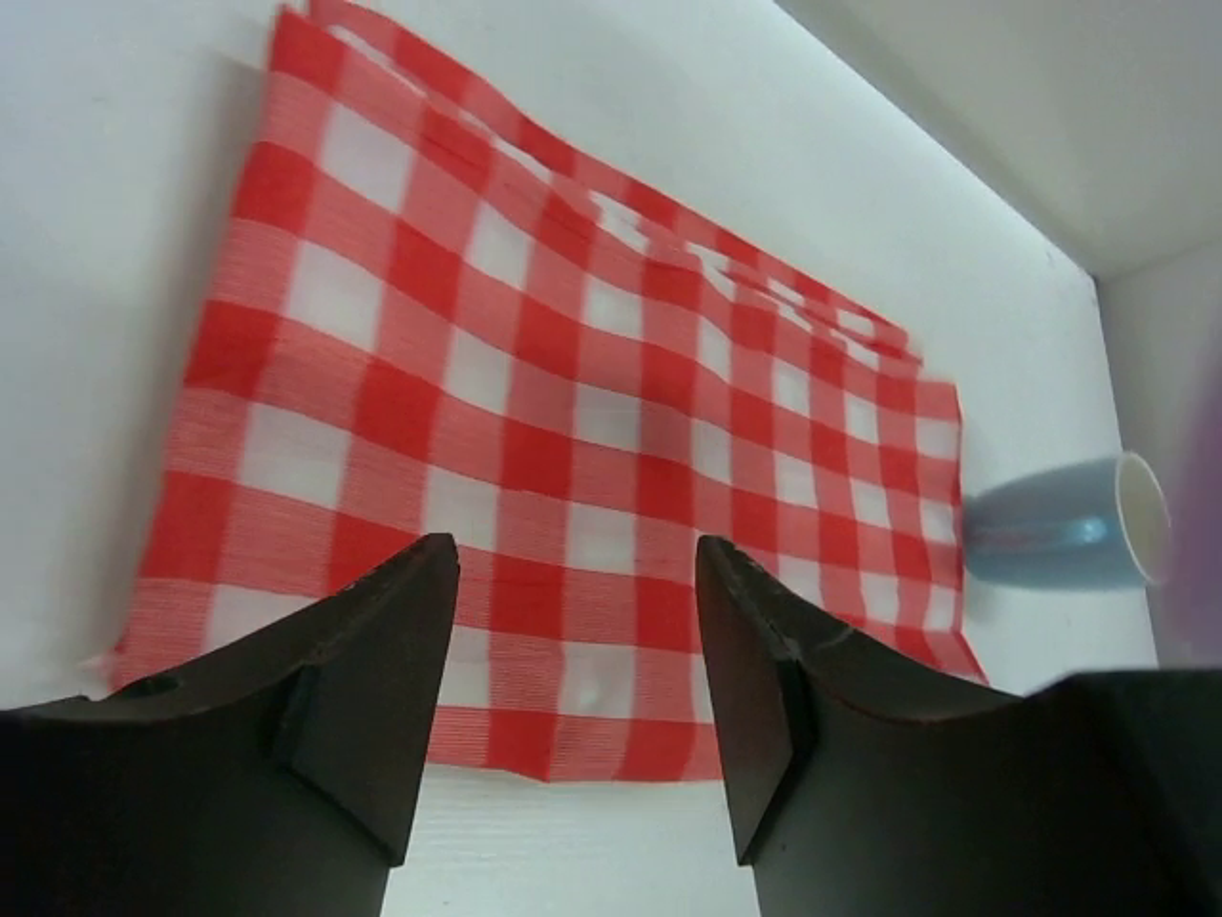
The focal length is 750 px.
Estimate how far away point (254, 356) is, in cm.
22.1
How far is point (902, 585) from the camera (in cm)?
42.7
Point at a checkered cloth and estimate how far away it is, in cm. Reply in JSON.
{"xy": [472, 335], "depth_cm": 28.4}
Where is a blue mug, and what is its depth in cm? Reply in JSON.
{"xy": [1075, 526], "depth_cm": 44.1}
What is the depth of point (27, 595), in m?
0.202
